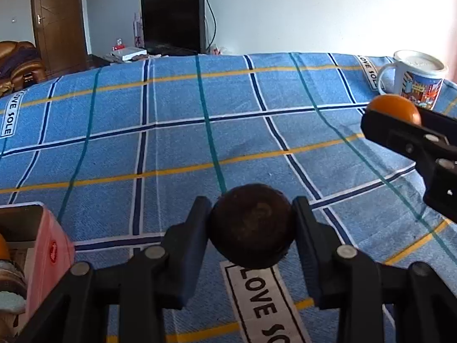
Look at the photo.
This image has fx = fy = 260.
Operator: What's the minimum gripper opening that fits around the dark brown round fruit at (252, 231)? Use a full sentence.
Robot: A gripper closing on the dark brown round fruit at (252, 231) needs an opening of about 3.6 cm.
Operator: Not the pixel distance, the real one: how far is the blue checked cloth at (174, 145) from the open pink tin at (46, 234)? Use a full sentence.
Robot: From the blue checked cloth at (174, 145) to the open pink tin at (46, 234) it is 17.4 cm.
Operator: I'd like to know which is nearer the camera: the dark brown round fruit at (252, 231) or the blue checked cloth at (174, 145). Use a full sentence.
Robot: Of the dark brown round fruit at (252, 231) and the blue checked cloth at (174, 145), the lower depth value goes to the dark brown round fruit.
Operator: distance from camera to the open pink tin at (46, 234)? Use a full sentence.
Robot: The open pink tin at (46, 234) is at a depth of 11.8 cm.
